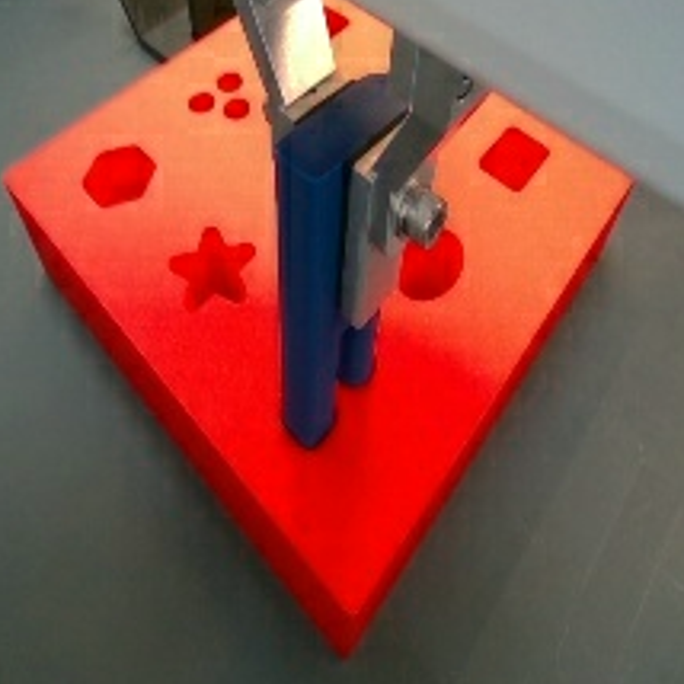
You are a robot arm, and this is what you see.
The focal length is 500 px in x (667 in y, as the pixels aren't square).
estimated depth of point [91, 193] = 23.8 cm
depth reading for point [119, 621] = 19.1 cm
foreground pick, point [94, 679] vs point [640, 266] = point [94, 679]
